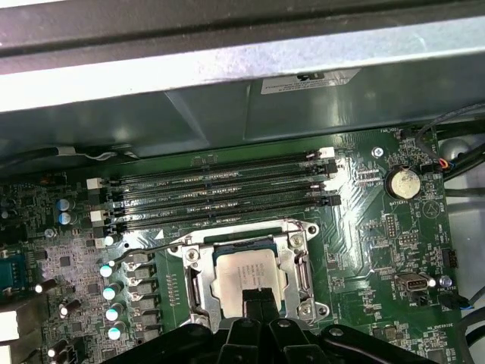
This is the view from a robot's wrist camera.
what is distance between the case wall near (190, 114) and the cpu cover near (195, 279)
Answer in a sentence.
The distance separating the case wall near (190, 114) and the cpu cover near (195, 279) is roughly 12.0 cm.
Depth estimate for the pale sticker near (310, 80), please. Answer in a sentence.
In camera coordinates, the pale sticker near (310, 80) has a depth of 9.7 cm.
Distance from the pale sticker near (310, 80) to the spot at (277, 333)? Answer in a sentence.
The distance of the spot at (277, 333) from the pale sticker near (310, 80) is about 8.7 cm.
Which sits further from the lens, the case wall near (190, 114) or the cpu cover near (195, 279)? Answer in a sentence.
In terms of distance to the camera, between the cpu cover near (195, 279) and the case wall near (190, 114) the larger belongs to the cpu cover.
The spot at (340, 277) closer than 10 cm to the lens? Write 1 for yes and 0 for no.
0
